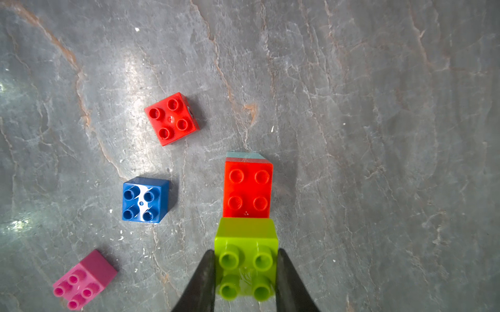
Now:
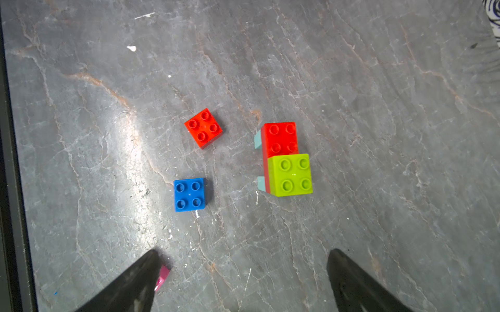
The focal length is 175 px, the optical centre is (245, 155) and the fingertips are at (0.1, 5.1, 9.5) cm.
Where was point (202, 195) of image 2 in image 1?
[158, 206]
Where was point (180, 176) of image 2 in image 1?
[139, 172]
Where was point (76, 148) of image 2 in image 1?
[7, 111]
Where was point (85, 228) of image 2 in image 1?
[22, 209]
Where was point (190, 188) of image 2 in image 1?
[141, 197]
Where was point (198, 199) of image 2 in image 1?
[150, 212]
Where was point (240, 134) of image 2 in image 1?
[223, 134]
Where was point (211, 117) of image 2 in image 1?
[183, 107]
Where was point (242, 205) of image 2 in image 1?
[210, 221]
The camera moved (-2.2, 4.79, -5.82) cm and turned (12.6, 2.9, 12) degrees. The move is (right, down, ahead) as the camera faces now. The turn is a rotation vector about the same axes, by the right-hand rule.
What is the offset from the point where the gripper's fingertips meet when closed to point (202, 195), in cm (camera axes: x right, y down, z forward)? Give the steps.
Match in image 1: (158, 206)
Lens distortion: small
Without the rotation = (158, 206) rotated by (-12.6, -2.9, -12) degrees = (155, 275)
Disparity in y = 275 - 195 = 80 px
Pixels from centre = 275 - 155 = 120 px
Depth = (focal length * move down - pixels from centre * move ahead) / disparity = (175 * 4.79 - 120 * (-5.82)) / 80 = (838.25 - (-698.4)) / 80 = 1536.65 / 80 = 19.2 cm
Right of the camera ≈ -4.6 cm
Down from the camera ≈ 4.1 cm
From the fingertips = (right, down, depth) - fingertips = (-4.6, 4.1, 19.2) - (0.1, 5.1, 9.5) = (-4.7, -1.0, 9.7) cm
Between the fingers? no
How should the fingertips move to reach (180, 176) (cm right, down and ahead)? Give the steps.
Match in image 1: (139, 172)
Lens distortion: small
Without the rotation = (139, 172) rotated by (-12.6, -2.9, -12) degrees = (130, 239)
Disparity in y = 239 - 176 = 63 px
Pixels from centre = 239 - 155 = 84 px
Depth = (focal length * move down - pixels from centre * move ahead) / disparity = (175 * 4.79 - 84 * (-5.82)) / 63 = (838.25 - (-488.88)) / 63 = 1327.13 / 63 = 21.1 cm
Right of the camera ≈ -7.8 cm
Down from the camera ≈ 2.3 cm
From the fingertips = (right, down, depth) - fingertips = (-7.8, 2.3, 21.1) - (0.1, 5.1, 9.5) = (-7.9, -2.8, 11.6) cm
Between the fingers? no
